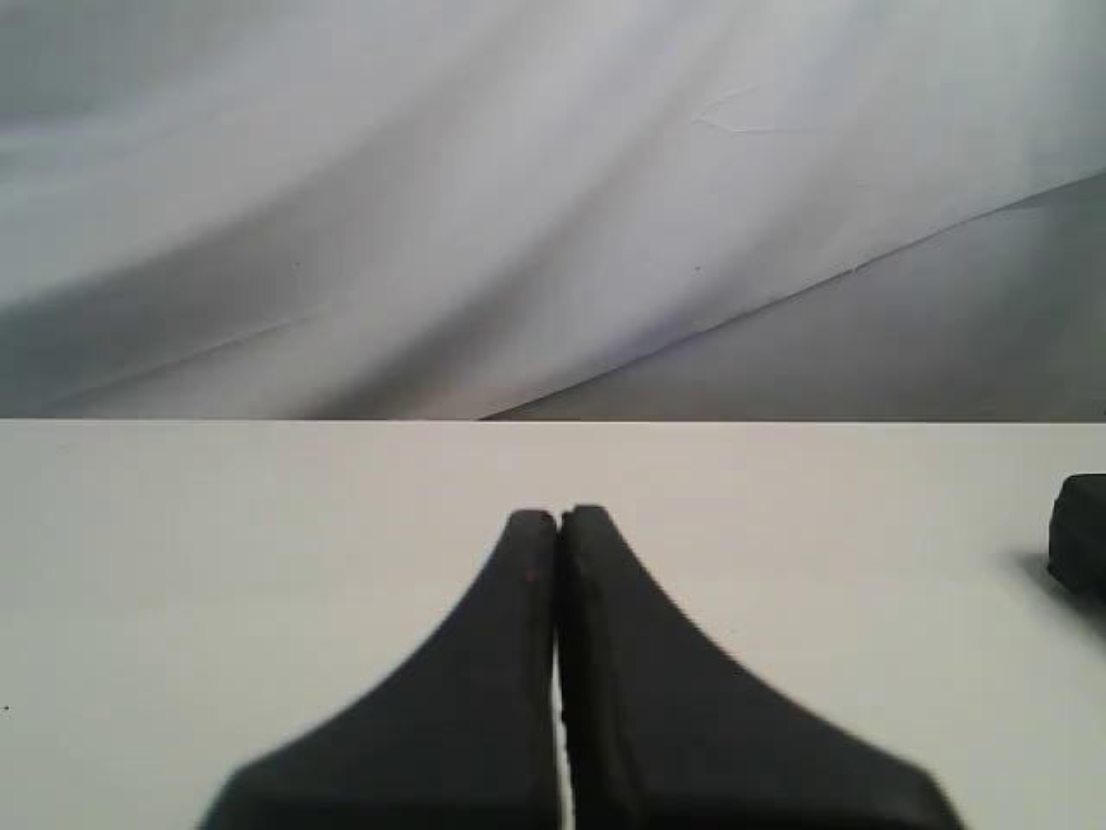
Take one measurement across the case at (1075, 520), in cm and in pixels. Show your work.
Physical size ~ 7.3 cm
Endpoints: (1075, 474), (1075, 595)
Apparent size = 595 - 474 = 121 px
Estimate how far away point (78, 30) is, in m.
0.86
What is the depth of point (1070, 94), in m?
0.88
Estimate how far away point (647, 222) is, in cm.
91.6
